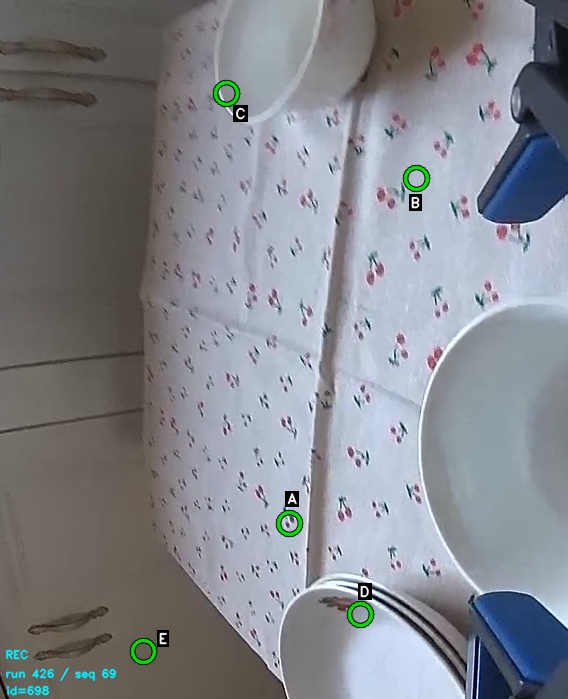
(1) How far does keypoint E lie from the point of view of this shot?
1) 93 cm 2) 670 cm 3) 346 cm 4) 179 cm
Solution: 1
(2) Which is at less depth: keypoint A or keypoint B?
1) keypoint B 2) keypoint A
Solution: 1
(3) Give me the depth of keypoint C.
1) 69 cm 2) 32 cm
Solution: 2
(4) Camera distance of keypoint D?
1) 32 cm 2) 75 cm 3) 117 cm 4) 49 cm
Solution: 1
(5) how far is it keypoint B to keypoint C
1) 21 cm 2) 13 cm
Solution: 2
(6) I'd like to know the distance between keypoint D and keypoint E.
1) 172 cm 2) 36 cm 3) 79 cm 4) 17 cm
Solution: 3
